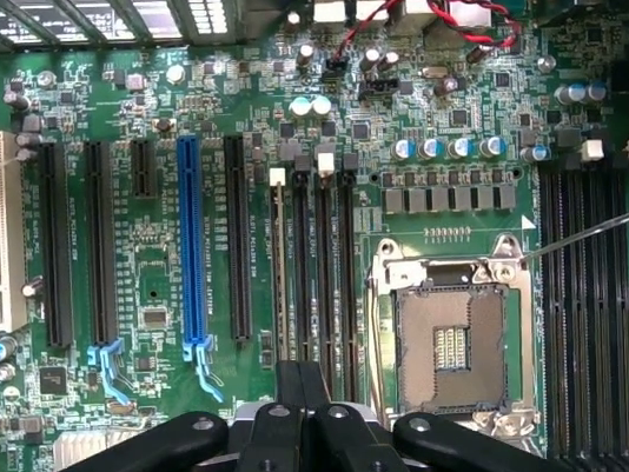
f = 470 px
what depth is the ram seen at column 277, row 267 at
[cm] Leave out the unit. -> 21
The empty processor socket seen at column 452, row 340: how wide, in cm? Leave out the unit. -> 5
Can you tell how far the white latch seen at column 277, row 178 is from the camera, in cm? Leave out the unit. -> 19
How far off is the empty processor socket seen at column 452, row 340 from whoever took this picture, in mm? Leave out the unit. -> 214
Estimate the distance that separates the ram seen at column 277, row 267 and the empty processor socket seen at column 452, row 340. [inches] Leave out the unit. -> 3
